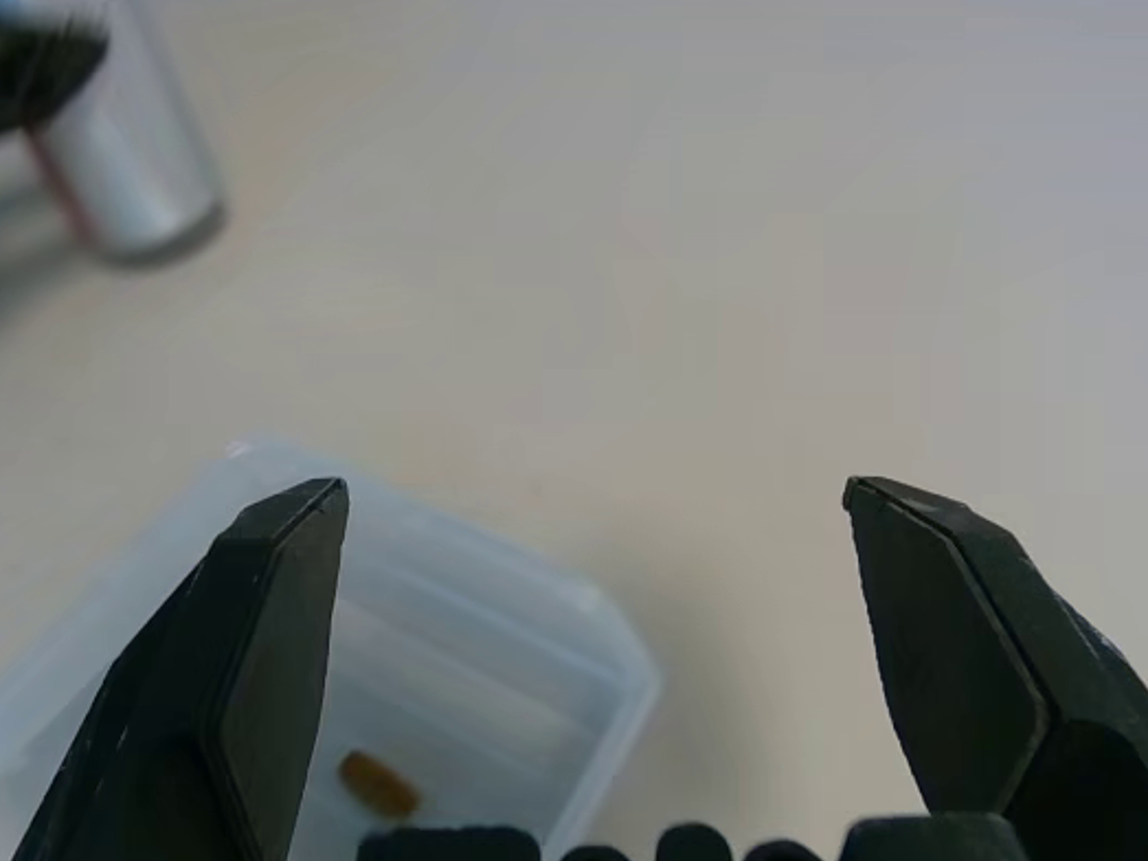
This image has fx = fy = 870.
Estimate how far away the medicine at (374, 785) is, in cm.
20.5
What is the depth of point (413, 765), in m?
0.19
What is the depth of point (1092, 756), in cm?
7.5
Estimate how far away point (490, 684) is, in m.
0.20
